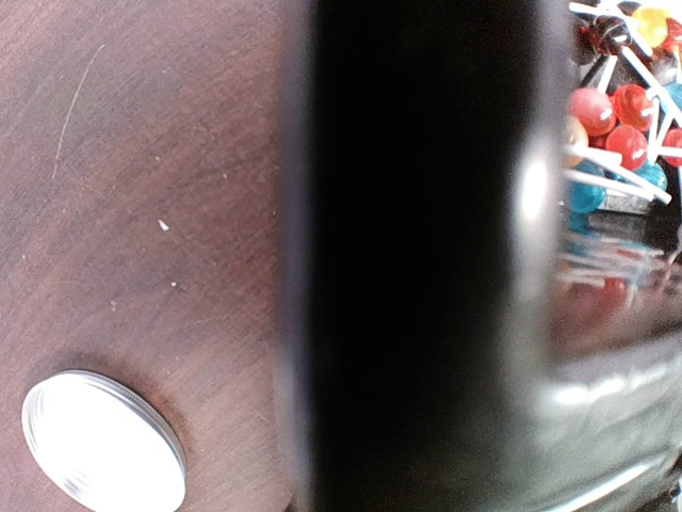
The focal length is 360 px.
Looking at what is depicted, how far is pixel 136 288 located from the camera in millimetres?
119

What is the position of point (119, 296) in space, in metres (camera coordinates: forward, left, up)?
(0.119, 0.089, -0.011)

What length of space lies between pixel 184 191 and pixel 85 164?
44 mm

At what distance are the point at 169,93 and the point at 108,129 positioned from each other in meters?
0.03

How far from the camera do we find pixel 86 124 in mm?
103

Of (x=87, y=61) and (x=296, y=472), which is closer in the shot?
(x=87, y=61)

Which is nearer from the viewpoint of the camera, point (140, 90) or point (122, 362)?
point (140, 90)

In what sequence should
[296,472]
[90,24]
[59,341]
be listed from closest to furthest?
1. [90,24]
2. [59,341]
3. [296,472]

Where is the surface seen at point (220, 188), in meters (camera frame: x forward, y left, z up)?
(0.117, 0.045, 0.027)

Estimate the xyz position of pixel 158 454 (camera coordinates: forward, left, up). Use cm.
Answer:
(12.8, 8.5, -8.3)

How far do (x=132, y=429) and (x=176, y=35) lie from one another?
159mm

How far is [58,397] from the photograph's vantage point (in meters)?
0.12

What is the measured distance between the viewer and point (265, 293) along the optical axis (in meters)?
0.13

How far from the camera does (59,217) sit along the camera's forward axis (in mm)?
108

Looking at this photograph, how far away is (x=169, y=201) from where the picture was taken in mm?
115

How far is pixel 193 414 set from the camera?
0.438 feet

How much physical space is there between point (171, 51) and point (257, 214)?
0.230ft

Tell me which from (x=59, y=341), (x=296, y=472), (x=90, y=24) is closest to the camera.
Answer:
(x=90, y=24)

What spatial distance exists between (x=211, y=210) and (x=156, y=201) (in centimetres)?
2.2

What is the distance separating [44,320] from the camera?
4.52 inches

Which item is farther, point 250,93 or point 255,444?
point 255,444

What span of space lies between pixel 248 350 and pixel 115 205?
7.5 centimetres

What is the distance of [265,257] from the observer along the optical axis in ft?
0.41
